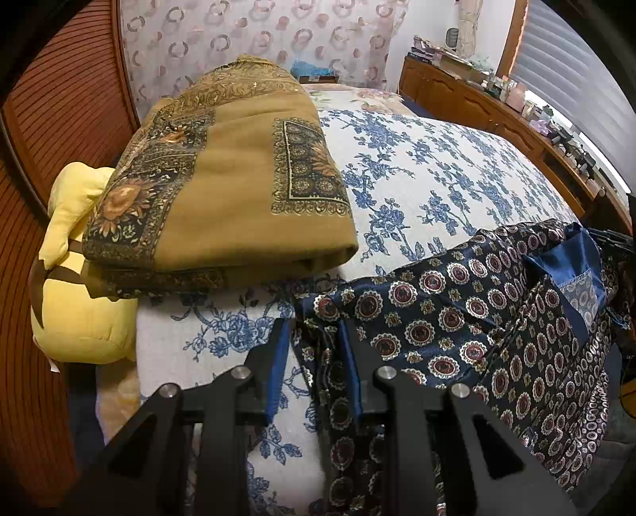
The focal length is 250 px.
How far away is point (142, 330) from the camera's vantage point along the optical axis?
0.12 m

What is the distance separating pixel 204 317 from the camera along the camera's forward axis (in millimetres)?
128

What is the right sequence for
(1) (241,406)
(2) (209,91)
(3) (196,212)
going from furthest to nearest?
1. (2) (209,91)
2. (3) (196,212)
3. (1) (241,406)

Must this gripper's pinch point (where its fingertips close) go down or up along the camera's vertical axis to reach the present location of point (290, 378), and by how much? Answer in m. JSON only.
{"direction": "down", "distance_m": 0.024}

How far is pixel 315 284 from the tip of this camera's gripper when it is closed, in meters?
0.03

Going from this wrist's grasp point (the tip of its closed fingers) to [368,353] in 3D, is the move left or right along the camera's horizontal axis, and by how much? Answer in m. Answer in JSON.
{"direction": "right", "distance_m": 0.021}

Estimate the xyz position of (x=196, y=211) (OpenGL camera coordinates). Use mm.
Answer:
(-64, 28, -119)

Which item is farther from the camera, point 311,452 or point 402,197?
point 402,197

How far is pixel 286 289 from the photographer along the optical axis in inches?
5.60

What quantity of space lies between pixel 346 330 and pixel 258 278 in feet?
0.18

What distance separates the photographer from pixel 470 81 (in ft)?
3.59

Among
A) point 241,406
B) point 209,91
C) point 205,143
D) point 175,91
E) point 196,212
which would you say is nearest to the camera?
point 241,406

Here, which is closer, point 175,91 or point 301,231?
point 301,231

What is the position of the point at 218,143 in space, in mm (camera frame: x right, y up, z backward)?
(-74, 91, -158)

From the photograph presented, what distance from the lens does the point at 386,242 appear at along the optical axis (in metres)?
0.17

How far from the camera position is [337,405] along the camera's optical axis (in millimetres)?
101

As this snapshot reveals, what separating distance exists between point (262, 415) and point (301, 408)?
0.169ft

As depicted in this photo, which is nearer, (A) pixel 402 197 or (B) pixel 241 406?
(B) pixel 241 406

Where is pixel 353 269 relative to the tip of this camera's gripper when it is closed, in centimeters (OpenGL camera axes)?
(2.5, 3.1, -2.4)

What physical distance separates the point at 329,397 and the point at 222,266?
0.276 feet

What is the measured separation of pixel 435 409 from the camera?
2.46 inches

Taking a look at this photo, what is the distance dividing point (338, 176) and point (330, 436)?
0.14 meters

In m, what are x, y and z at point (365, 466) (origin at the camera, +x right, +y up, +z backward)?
(0.023, -0.095, -0.082)

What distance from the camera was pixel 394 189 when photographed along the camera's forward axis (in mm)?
205

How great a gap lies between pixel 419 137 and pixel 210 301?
317mm

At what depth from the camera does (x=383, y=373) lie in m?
0.07

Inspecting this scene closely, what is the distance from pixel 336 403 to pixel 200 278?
9.4 cm
